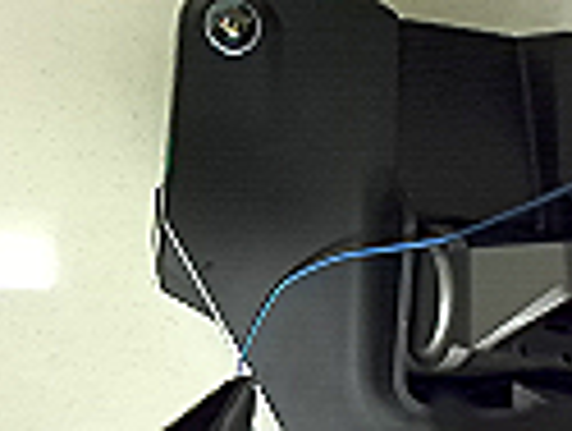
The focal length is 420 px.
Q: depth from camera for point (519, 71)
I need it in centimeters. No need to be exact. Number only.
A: 50
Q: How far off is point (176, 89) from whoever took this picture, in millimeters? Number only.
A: 410
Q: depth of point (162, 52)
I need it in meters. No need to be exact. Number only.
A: 0.70
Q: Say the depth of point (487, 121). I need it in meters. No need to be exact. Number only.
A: 0.48
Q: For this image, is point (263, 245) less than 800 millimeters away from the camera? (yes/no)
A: yes
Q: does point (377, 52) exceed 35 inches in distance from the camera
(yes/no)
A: no
